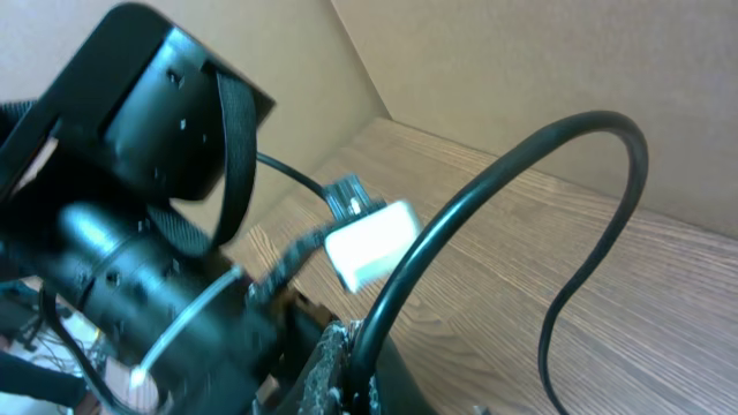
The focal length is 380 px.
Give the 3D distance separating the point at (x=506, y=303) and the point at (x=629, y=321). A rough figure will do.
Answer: 0.12m
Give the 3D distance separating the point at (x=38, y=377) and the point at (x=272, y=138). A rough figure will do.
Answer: 1.86m
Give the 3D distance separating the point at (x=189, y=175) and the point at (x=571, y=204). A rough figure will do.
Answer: 0.47m
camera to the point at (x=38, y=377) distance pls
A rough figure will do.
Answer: 1.73m
